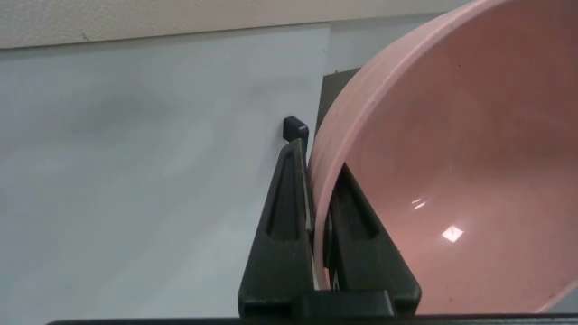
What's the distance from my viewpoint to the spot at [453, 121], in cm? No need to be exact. roughly 15 cm
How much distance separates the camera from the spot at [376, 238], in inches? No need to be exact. roughly 3 in
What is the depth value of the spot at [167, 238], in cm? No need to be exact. roughly 24 cm
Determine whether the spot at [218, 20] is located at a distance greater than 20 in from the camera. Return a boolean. false
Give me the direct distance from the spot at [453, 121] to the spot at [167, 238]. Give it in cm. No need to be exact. roughly 22 cm
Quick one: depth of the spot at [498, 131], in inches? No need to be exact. roughly 6 in
